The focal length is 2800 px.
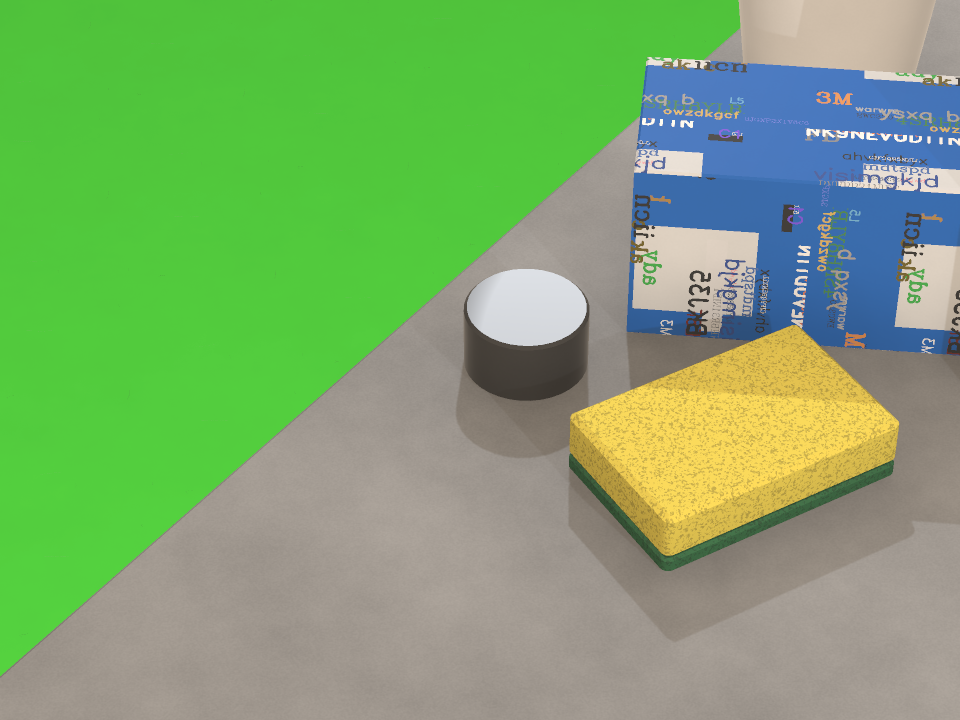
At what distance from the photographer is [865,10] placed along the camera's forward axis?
3.326 feet

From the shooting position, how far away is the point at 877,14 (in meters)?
1.02

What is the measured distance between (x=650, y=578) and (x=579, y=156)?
1731 millimetres

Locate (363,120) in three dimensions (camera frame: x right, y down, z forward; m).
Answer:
(-0.110, -0.226, 2.649)

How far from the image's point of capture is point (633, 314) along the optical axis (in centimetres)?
98.0

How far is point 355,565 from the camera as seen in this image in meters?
0.90

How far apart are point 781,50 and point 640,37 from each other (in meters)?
1.73

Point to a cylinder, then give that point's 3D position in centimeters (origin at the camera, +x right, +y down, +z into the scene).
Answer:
(526, 334), at (1.6, -0.9, 94.7)

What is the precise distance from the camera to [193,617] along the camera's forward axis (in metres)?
0.88

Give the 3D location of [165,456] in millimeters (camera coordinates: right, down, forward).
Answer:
(-258, 79, 2298)

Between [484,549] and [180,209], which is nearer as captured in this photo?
[484,549]

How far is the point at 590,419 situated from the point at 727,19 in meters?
1.91

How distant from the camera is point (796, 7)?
1.02 metres

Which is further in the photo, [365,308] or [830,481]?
[365,308]

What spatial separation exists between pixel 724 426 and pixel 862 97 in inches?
5.39

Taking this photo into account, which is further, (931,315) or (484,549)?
(931,315)

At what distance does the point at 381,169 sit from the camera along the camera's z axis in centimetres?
259.1

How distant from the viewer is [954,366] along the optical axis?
3.193 feet
